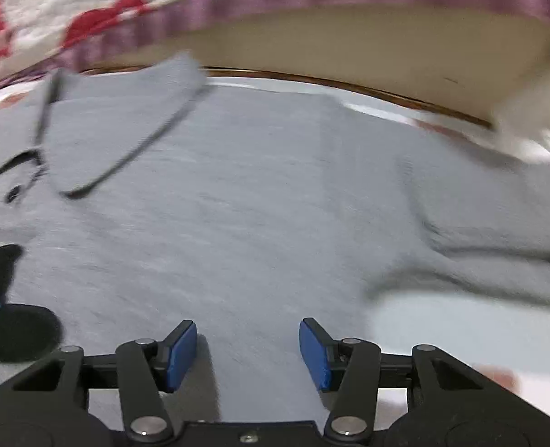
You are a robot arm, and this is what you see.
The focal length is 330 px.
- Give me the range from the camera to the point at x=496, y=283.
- 189 mm.
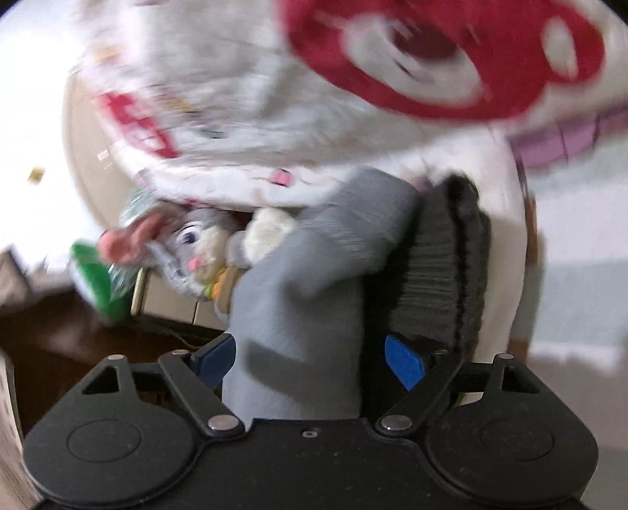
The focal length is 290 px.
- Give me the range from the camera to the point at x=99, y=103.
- 365 mm.
